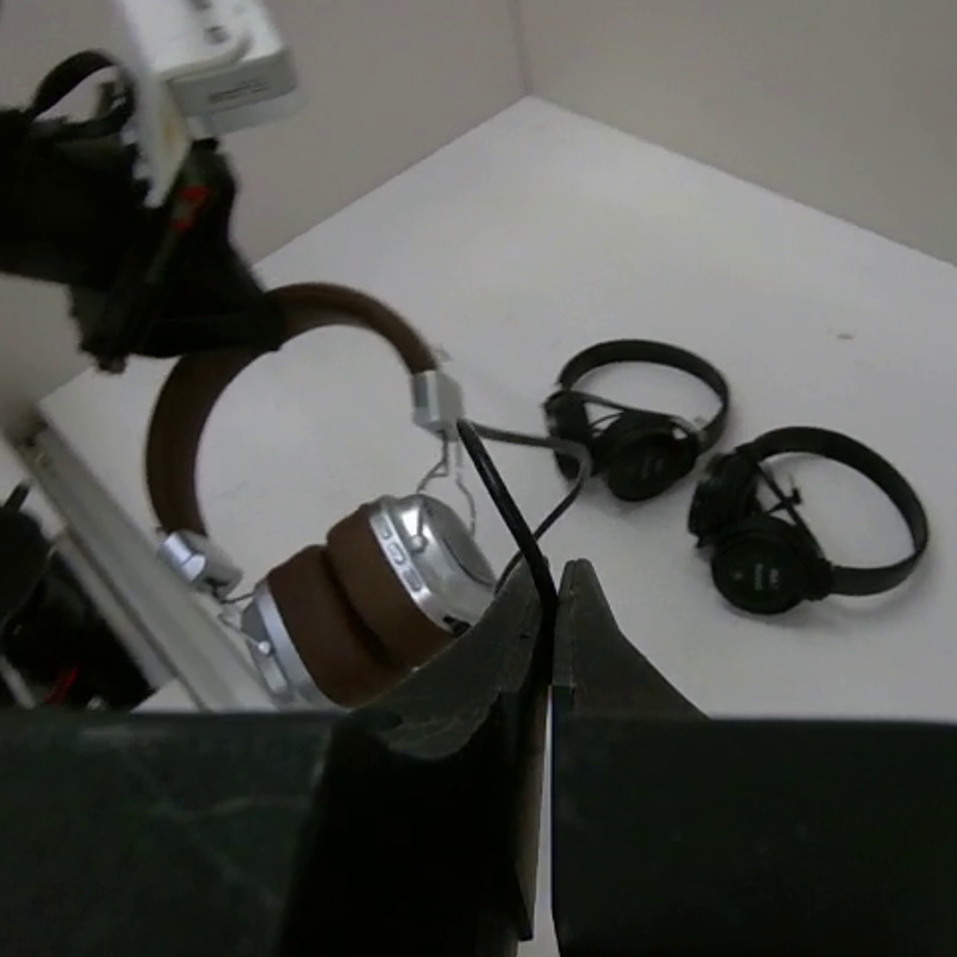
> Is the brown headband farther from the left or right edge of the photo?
right
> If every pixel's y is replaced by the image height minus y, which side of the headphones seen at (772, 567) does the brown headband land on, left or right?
left
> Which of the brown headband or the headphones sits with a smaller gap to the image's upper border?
the brown headband
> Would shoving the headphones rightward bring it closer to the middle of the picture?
no
